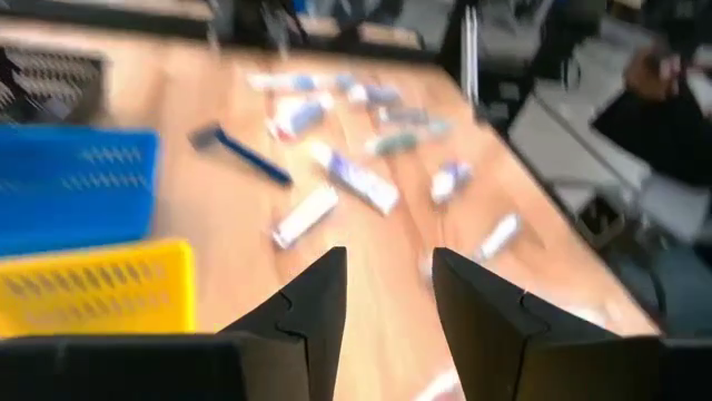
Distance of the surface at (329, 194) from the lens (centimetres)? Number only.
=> 36.0
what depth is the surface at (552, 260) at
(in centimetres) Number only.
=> 36.6
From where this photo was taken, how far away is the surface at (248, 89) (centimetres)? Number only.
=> 48.7
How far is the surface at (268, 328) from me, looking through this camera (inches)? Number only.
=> 2.4
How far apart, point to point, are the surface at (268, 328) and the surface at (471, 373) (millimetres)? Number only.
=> 47
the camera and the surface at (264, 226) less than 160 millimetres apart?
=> no
